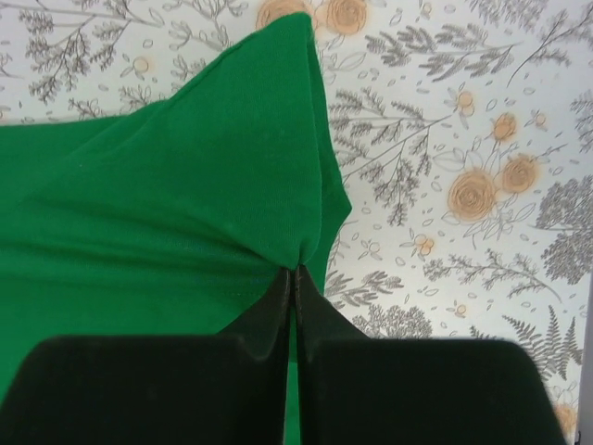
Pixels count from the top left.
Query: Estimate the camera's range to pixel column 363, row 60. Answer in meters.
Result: 0.246 meters
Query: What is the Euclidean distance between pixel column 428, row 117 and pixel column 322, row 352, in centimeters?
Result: 25.9 centimeters
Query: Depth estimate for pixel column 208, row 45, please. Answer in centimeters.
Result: 23.2 centimeters
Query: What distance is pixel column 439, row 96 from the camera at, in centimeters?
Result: 25.8 centimeters
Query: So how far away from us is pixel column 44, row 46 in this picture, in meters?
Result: 0.220 meters
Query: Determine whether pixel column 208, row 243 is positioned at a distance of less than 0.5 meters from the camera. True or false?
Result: true
